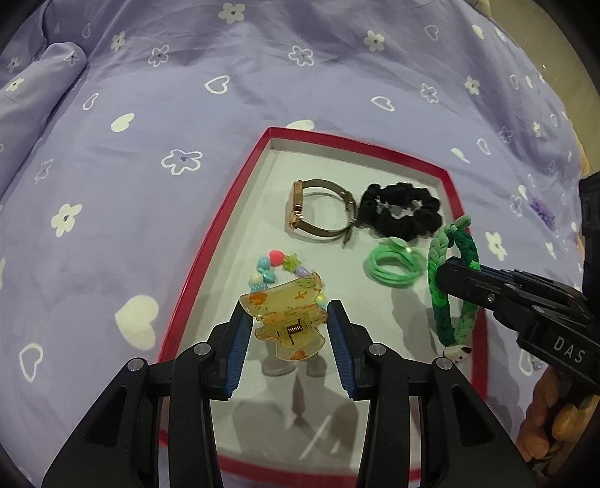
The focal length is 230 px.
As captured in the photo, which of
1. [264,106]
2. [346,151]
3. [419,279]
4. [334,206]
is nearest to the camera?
[419,279]

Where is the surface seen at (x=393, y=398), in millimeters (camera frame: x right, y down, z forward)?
(31, 45, 54)

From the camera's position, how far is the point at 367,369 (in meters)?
0.072

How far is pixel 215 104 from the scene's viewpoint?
9.61 inches

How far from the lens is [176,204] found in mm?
177

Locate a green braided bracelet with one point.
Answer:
(439, 287)

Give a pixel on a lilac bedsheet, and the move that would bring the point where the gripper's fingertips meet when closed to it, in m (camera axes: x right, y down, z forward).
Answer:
(149, 112), offset (-0.184, -0.212, 0.096)

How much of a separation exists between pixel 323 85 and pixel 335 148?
5.22 inches

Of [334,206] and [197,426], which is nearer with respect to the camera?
[197,426]

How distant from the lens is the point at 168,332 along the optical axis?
0.372 ft

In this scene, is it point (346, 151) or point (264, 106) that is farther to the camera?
point (264, 106)

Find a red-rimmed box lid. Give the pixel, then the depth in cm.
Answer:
(210, 240), 15.2 cm

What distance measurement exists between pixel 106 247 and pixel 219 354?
150 millimetres

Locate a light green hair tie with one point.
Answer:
(392, 268)

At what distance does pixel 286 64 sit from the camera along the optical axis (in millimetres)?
266

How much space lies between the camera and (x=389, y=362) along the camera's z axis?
2.73 inches

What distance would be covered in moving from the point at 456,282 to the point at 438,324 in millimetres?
35

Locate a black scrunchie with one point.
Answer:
[401,216]

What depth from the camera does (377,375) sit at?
6.8 centimetres

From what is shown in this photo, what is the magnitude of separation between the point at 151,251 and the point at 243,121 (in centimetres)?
18.0

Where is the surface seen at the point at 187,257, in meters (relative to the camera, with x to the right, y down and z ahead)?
(-0.075, 0.008, 0.158)

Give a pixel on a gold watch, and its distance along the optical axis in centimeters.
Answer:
(319, 210), 20.1 centimeters

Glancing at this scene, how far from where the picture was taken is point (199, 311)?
0.460 ft
